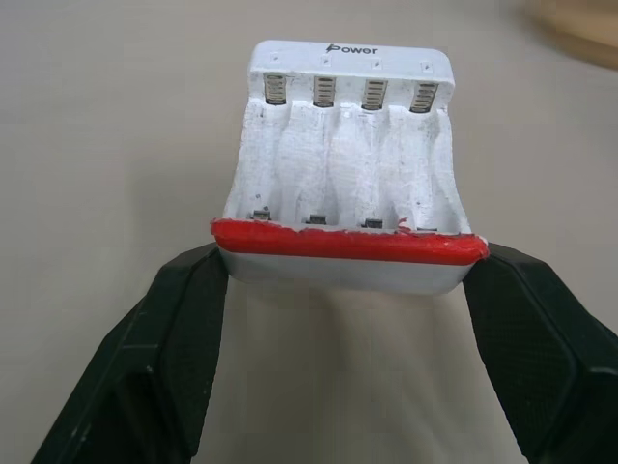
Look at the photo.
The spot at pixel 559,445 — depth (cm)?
approx. 6.2 centimetres

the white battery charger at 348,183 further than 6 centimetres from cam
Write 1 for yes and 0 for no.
1

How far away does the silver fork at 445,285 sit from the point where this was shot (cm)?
The camera can't see the silver fork from here.

